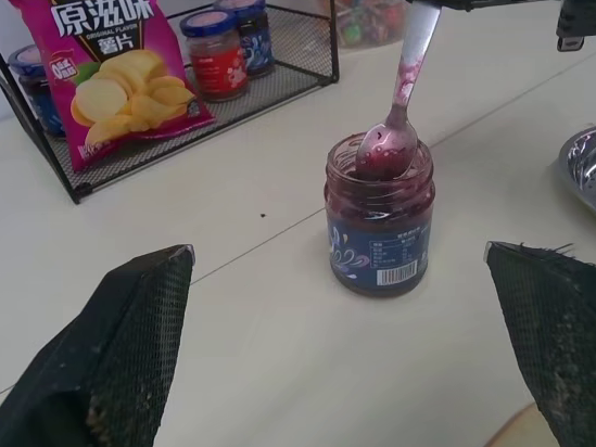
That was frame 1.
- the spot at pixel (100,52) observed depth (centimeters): 32.9
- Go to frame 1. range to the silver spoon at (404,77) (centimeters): 21.2
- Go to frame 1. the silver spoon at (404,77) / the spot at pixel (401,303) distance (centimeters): 12.1
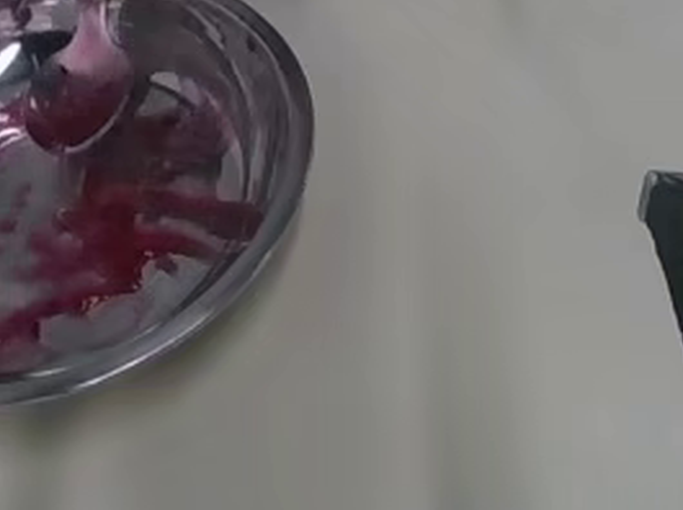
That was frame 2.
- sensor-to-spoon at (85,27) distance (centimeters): 26.8
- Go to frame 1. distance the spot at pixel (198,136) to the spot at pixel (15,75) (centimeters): 18.1
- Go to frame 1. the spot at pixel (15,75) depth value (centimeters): 40.2
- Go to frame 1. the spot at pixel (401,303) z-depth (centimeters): 24.0
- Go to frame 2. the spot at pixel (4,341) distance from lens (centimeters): 22.8
